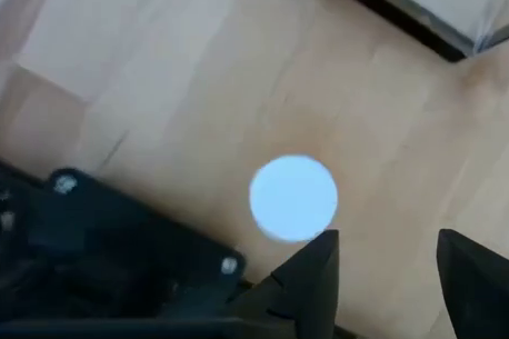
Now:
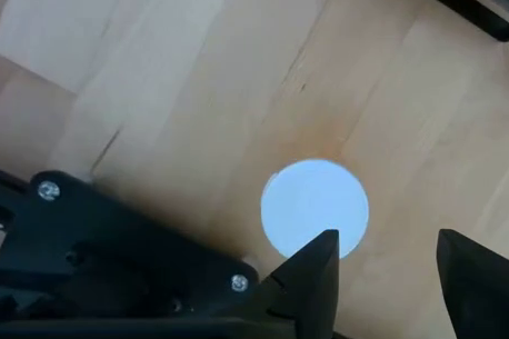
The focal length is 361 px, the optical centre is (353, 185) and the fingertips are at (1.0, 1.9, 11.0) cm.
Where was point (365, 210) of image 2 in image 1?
[336, 200]
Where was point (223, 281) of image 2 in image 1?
[215, 265]
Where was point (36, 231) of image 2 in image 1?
[51, 220]
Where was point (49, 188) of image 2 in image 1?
[64, 183]
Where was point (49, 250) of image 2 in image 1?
[62, 237]
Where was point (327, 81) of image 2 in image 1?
[307, 94]
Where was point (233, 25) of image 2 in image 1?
[227, 46]
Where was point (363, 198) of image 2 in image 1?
[334, 190]
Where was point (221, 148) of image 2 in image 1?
[215, 148]
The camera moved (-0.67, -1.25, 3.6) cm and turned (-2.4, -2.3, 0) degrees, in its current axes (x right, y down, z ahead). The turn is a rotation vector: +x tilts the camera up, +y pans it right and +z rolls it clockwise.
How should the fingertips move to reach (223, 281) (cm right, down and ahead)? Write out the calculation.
Match in image 1: (215, 265)
Lens distortion: small
Without the rotation = (215, 265) rotated by (2.4, 2.3, 0) degrees = (232, 248)
Shift in y = 248 − 281 = -33 px
Pixels from centre = 248 − 185 = 63 px
Depth = (focal length × move down − pixels from centre × move ahead) / shift = (361 × (-1.25) − 63 × 3.6) / (-33) = (-451.25 − 226.8) / (-33) = -678.05 / (-33) = 20.5 cm
Right of the camera = (x − centre x) × depth / focal length = (223 − 353) × 20.5 / 361 = -7.4 cm
Down from the camera = (y − centre y) × depth / focal length = (281 − 185) × 20.5 / 361 = 5.5 cm
From the fingertips = (right, down, depth) − fingertips = (-7.4, 5.5, 20.5) − (1.0, 1.9, 11.0) = (-8.4, 3.6, 9.5) cm
Between the fingers? no
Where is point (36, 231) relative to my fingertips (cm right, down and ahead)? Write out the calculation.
Match in image 1: (51, 220)
Lens distortion: small
Without the rotation = (51, 220) rotated by (2.4, 2.3, 0) degrees = (76, 204)
Shift in x = 76 − 36 = 40 px
Pixels from centre = 76 − 353 = -277 px
Depth = (focal length × move right − pixels from centre × move ahead) / shift = (361 × (-0.67) − (-277) × 3.6) / 40 = (-241.87 − (-997.2)) / 40 = 755.33 / 40 = 18.9 cm
Right of the camera ≈ -16.9 cm
Down from the camera ≈ 2.5 cm
From the fingertips = (right, down, depth) − fingertips = (-16.9, 2.5, 18.9) − (1.0, 1.9, 11.0) = (-17.9, 0.6, 7.9) cm
Between the fingers? no
